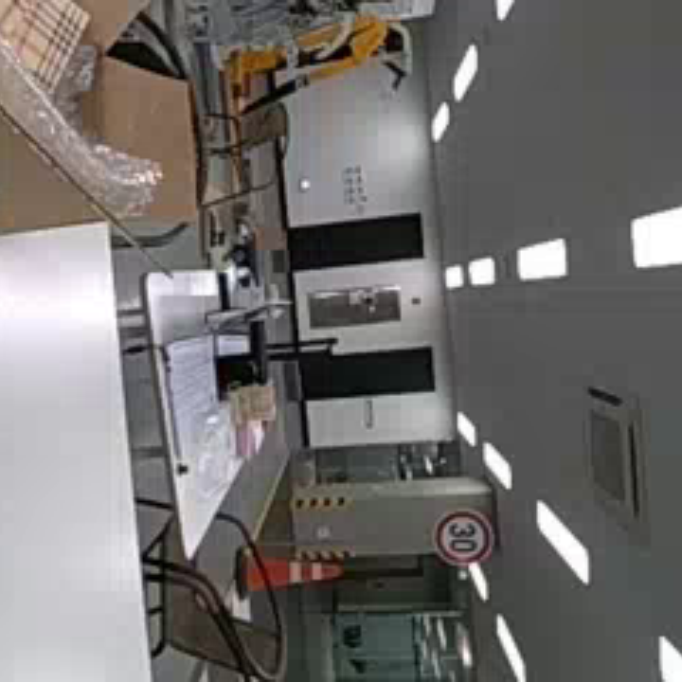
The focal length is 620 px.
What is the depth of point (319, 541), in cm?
816.3
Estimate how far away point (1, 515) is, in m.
0.50
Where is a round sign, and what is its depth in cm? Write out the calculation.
Position in the image: (464, 535)
Edges: (436, 538), (493, 538)
Span in the image = 493 - 436 = 57 px
Real span: about 44.5 cm
Distance from the camera = focal length * real span / span in the image = 620 * 44.5 / 57 = 484.0 cm
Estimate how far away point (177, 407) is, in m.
1.27
